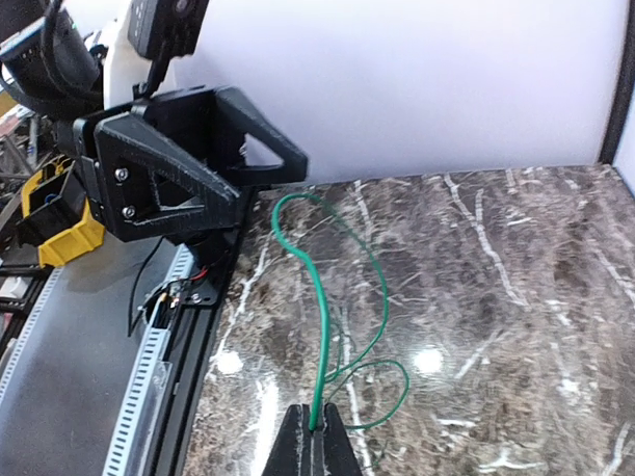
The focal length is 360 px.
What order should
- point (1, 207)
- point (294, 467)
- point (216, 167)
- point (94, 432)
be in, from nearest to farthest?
point (294, 467) < point (216, 167) < point (94, 432) < point (1, 207)

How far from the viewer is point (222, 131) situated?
208mm

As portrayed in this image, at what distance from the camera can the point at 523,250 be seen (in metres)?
0.457

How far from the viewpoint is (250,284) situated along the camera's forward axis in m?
0.530

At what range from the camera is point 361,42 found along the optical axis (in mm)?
498

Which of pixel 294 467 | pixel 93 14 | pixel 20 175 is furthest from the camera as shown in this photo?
pixel 20 175

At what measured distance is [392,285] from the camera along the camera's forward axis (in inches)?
18.69

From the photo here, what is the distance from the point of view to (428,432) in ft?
1.093

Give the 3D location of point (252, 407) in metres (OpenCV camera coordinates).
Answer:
(-0.079, 0.207, 0.396)

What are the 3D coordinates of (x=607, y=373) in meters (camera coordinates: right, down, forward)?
(0.349, 0.162, 0.309)

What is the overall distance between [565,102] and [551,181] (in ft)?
0.509

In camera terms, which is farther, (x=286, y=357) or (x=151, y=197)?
(x=286, y=357)

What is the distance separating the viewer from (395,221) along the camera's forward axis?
1.804 feet

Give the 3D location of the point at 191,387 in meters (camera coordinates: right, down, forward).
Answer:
(-0.168, 0.200, 0.429)

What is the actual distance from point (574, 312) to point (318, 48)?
0.535 meters

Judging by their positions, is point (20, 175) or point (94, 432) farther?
point (20, 175)

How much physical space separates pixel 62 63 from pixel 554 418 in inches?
21.49

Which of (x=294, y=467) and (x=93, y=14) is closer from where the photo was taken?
(x=294, y=467)

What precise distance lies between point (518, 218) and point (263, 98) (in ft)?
1.545

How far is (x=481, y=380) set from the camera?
0.357 metres

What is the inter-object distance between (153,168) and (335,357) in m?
0.338

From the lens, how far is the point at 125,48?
0.154 meters

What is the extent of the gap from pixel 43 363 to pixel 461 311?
708 millimetres
